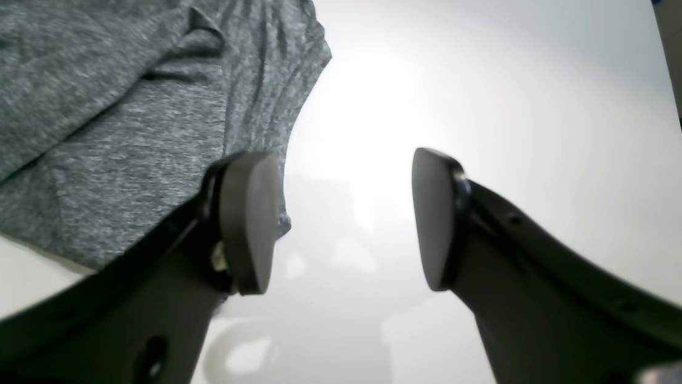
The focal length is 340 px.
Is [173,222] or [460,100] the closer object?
[173,222]

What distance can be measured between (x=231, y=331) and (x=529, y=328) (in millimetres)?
182

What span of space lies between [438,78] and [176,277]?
29.7cm

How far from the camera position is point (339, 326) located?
0.225m

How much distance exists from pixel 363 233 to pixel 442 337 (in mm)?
95

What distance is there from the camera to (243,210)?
0.080 m

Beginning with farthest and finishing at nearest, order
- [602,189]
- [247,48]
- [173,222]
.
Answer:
[602,189] > [247,48] > [173,222]

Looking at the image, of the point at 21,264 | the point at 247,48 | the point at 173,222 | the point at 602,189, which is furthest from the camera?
the point at 602,189

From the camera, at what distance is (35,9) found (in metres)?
0.209

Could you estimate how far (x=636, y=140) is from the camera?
39.1cm

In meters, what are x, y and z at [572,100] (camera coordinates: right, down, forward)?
(0.260, -0.103, 0.370)

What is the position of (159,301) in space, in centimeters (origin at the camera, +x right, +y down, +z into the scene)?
(-3.5, 2.1, 6.6)

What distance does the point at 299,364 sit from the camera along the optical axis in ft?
0.694

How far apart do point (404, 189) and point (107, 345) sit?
9.16 inches

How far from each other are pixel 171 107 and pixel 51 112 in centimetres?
6.5

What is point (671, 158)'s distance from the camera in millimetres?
406

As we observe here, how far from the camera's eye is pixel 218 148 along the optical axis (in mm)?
226

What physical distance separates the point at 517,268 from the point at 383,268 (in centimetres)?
18.4

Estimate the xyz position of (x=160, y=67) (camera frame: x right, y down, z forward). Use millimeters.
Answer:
(-123, -86, 227)

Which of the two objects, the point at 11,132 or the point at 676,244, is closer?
the point at 11,132

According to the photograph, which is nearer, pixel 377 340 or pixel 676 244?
pixel 377 340

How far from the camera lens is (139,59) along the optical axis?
0.223 m

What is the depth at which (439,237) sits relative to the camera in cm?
9.1
